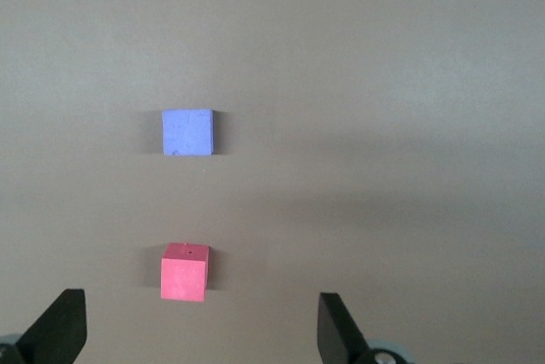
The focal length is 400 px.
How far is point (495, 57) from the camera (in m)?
0.542
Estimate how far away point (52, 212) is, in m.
0.590
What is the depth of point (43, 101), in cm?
56.5
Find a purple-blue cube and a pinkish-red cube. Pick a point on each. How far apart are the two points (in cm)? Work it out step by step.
Purple-blue cube: at (186, 127), depth ≈ 50.7 cm
Pinkish-red cube: at (184, 263), depth ≈ 53.5 cm
Gap across the image ≈ 18.1 cm
Depth gap = 53.5 - 50.7 = 2.8 cm
Straight-line distance = √(gap across the image² + depth gap²) = √(18.1² + 2.8²) = 18.3 cm
